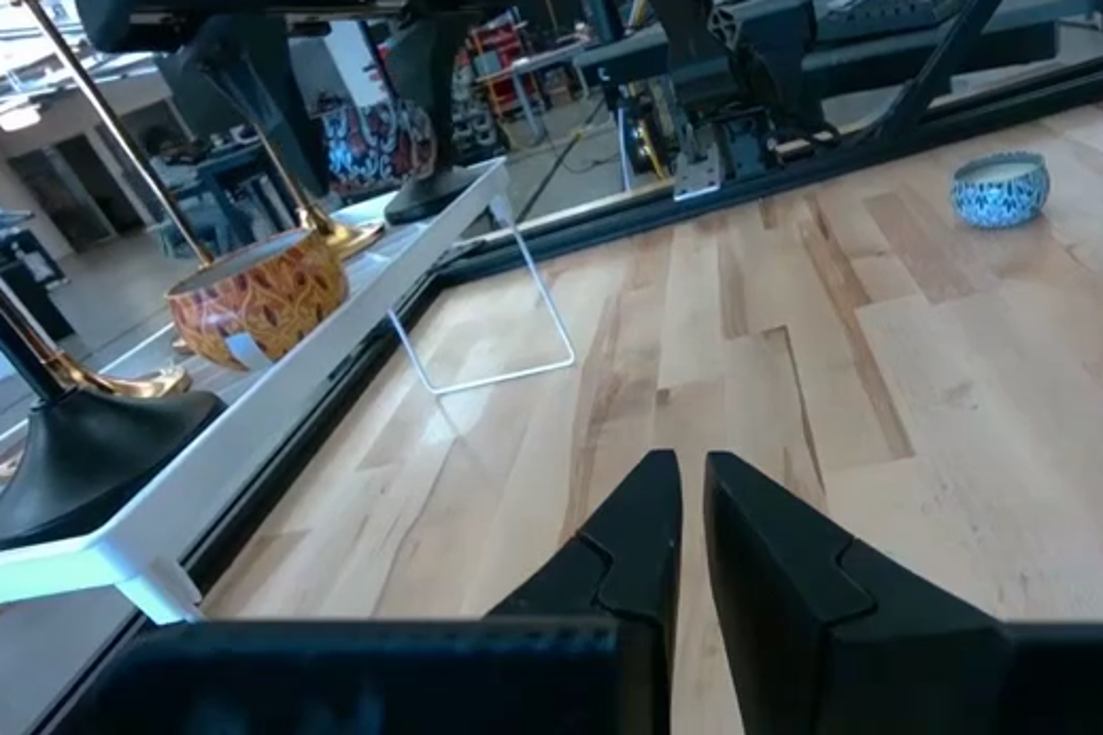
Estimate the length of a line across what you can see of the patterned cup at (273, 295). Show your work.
Physical size ≈ 6.2 cm
Endpoints: (188, 343), (336, 260)
Size in the image = √((336 - 188)² + (343 - 260)²) = 170 px
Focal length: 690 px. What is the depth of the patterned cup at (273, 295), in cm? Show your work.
Distance = focal length × physical size / size in the image = 690 × 6.2 / 170 = 25.2 cm
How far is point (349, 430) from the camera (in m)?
0.563
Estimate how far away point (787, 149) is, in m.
0.772
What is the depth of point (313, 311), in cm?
26.1
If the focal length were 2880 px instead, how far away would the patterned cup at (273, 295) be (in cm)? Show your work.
Distance = focal length × physical size / size in the image = 2880 × 6.2 / 170 = 105.0 cm
